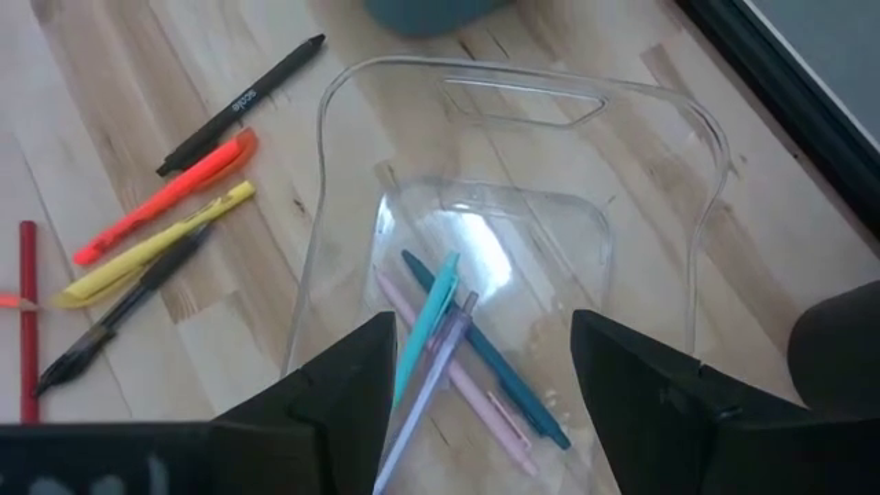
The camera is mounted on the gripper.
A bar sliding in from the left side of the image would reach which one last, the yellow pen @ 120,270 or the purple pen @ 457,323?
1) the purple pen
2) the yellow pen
1) the purple pen
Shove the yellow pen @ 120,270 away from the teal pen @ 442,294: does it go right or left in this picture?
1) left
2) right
1) left
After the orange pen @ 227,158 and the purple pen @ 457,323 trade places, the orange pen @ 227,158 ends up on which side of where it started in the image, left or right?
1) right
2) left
1) right
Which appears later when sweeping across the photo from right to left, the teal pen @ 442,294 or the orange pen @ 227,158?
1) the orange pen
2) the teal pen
1) the orange pen
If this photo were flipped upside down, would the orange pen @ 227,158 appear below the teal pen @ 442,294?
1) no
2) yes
2) yes
